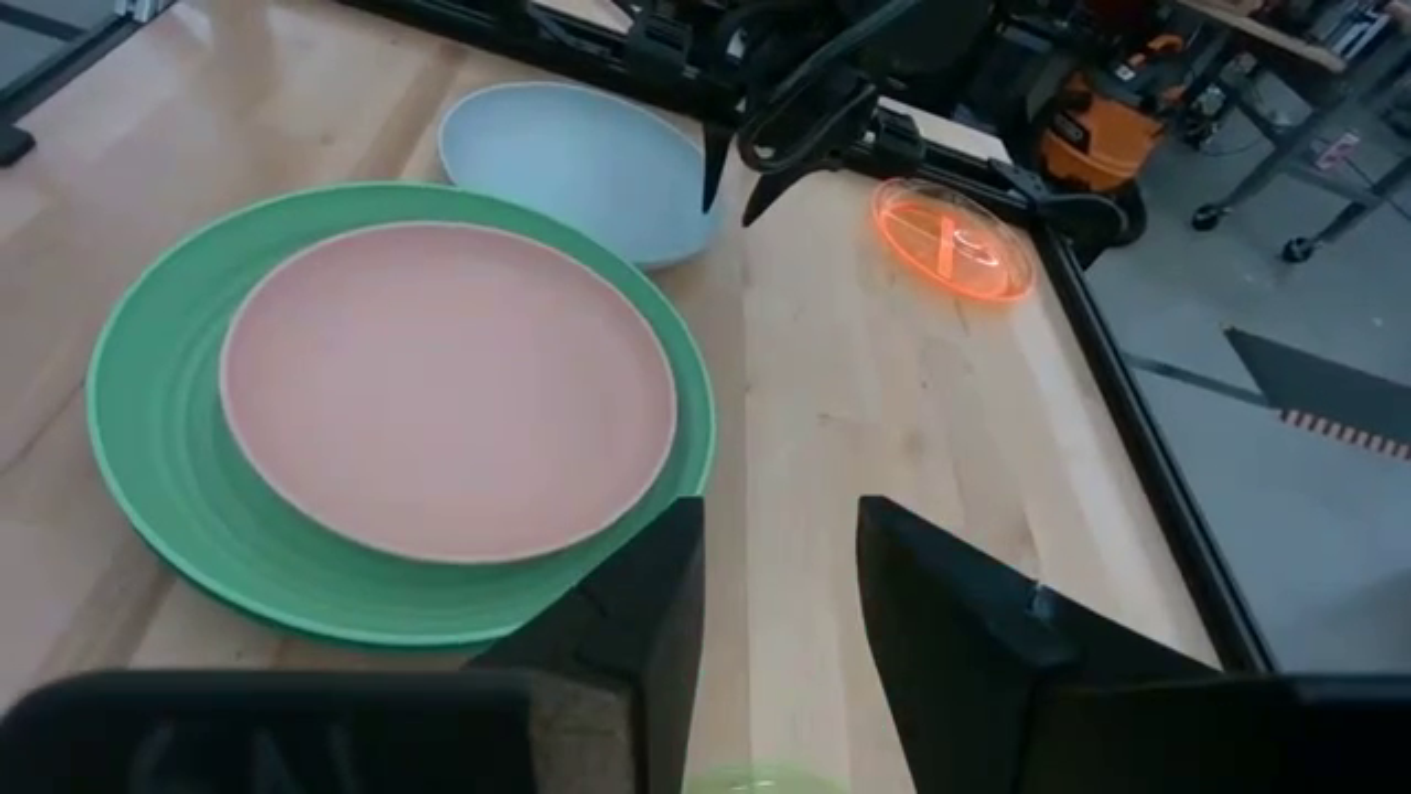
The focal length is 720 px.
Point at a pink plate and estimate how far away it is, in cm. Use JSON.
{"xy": [448, 387], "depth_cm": 32.5}
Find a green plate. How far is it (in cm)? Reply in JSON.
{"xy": [349, 594], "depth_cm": 23.9}
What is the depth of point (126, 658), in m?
0.244
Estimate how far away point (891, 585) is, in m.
0.089
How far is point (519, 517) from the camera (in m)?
0.283
